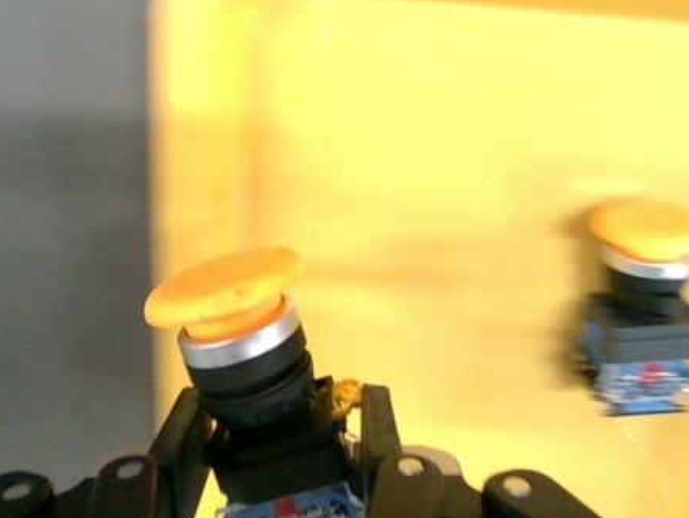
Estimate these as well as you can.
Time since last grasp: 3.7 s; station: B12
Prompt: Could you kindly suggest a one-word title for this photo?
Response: Buttons

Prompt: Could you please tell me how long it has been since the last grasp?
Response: 3.7 s

Prompt: Could you estimate how far the point at [625, 425] is from the camera?
Response: 27.9 centimeters

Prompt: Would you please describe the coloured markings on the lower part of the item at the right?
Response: blue and white with a red spot

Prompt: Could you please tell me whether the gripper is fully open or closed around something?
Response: closed around something

Prompt: What distance separates the yellow-capped button at pixel [225, 292] from the camera?
Response: 14.3 centimeters

